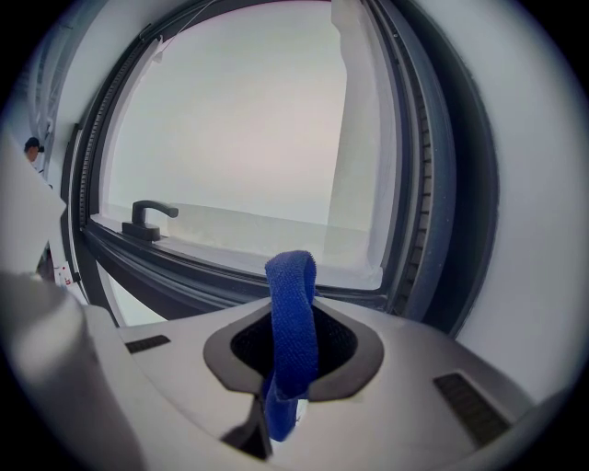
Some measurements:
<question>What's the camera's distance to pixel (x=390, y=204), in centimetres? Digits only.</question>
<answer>13</answer>
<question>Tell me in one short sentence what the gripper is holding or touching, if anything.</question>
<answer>A blue fabric loop passes through the opening in the pale body at the bottom, but no fingers are seen gripping anything.</answer>
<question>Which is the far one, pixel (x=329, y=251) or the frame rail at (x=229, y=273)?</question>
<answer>pixel (x=329, y=251)</answer>
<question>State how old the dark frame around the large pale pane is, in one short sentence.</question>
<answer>I can't tell the frame's age from this photo.</answer>
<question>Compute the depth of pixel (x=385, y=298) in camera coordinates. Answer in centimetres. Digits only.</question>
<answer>12</answer>
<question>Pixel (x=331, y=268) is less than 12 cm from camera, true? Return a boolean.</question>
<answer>False</answer>
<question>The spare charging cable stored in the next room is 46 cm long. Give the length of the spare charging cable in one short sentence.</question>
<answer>The spare charging cable is 46 cm long.</answer>
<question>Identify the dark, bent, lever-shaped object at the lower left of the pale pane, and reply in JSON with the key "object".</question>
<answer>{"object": "window handle"}</answer>
